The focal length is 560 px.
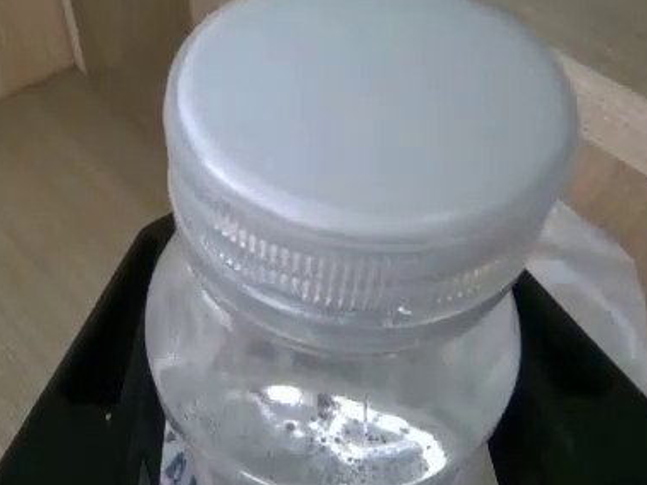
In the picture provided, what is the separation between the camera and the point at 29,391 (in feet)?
1.14

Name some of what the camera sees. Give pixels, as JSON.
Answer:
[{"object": "clear bottle", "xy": [366, 313]}]

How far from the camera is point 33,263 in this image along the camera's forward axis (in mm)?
401

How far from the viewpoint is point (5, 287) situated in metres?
0.39

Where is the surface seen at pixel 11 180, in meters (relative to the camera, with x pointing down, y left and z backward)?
(-0.053, 0.261, -0.442)

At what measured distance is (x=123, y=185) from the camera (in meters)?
0.46

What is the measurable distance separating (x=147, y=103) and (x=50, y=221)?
0.504 ft

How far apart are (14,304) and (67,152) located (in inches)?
5.95

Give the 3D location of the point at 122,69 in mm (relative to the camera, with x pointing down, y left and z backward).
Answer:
(-171, 198, -534)

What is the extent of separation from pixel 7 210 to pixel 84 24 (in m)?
0.23

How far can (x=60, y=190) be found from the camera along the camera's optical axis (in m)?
0.44

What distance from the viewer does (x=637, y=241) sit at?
364 mm

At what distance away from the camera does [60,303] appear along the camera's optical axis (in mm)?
387

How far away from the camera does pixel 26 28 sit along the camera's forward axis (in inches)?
20.27
